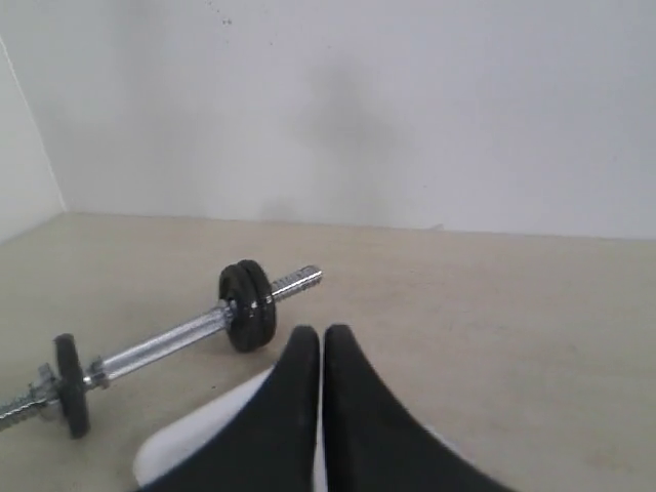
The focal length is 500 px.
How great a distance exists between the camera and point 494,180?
2.168 feet

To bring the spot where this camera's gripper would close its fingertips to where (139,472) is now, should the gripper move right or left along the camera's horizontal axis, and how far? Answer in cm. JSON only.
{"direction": "left", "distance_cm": 14.8}

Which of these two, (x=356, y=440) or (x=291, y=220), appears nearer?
(x=356, y=440)

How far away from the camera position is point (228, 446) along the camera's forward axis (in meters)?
0.069

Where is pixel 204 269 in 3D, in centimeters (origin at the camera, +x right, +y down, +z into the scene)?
(-18.1, 6.5, 75.2)

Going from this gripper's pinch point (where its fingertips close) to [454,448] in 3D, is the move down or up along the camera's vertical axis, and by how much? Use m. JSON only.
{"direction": "down", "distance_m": 0.138}

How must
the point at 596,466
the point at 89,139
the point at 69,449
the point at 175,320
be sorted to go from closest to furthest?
the point at 596,466
the point at 69,449
the point at 175,320
the point at 89,139

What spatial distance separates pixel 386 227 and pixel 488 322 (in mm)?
275

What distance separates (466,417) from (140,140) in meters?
0.749

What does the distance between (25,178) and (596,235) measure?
1046 mm

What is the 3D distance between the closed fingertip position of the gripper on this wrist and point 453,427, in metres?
0.330

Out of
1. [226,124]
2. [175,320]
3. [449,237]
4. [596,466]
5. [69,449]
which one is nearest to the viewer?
[596,466]

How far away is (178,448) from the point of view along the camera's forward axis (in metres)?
0.434

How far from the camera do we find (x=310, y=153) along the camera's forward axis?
2.529ft

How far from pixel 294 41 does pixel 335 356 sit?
0.664 metres

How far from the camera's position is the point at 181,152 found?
0.891 meters

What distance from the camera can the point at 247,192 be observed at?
0.863 metres

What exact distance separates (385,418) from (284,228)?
2.522 feet

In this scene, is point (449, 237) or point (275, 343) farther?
point (449, 237)

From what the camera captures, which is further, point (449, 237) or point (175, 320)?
point (449, 237)

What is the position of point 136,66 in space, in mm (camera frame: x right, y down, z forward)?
(-316, -266, 851)

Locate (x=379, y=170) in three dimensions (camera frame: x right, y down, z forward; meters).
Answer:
(0.077, -0.079, 0.730)

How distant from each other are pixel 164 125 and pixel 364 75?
391 millimetres

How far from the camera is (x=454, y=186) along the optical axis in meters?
0.689

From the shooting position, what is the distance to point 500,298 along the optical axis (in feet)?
1.818

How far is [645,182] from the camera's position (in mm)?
583

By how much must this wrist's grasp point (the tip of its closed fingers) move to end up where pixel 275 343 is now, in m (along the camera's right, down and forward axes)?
(-0.055, 0.097, 0.429)
